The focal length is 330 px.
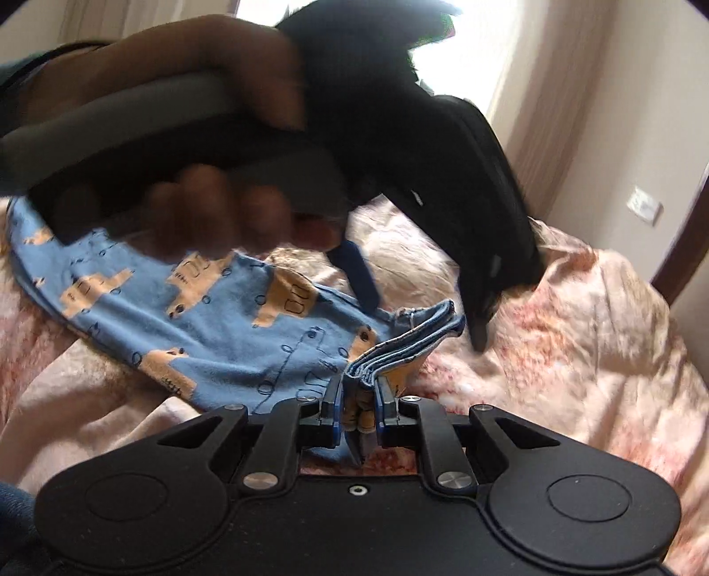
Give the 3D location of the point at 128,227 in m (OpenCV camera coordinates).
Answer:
(-0.084, -0.028, 0.098)

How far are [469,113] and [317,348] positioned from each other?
194 millimetres

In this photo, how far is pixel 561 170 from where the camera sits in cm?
133.1

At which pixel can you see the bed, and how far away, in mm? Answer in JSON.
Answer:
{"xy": [576, 355], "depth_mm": 309}

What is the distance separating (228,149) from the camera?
10.4cm

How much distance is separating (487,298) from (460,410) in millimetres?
125

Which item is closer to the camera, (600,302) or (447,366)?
(447,366)

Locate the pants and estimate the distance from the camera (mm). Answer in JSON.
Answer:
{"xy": [248, 337], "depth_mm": 246}

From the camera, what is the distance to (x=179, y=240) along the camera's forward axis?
10.8cm

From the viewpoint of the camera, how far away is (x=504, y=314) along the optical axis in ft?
1.174

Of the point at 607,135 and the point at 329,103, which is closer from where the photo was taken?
the point at 329,103

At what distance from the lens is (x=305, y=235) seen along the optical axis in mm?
140

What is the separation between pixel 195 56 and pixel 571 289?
51.3 cm

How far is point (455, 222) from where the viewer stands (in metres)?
0.122

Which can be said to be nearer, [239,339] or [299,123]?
[299,123]

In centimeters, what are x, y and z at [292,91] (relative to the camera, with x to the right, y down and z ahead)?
(-2.3, -7.5, 9.7)

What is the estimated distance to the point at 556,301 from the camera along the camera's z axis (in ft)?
1.256

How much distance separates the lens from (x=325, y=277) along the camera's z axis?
0.324m

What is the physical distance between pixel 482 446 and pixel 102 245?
0.396 metres
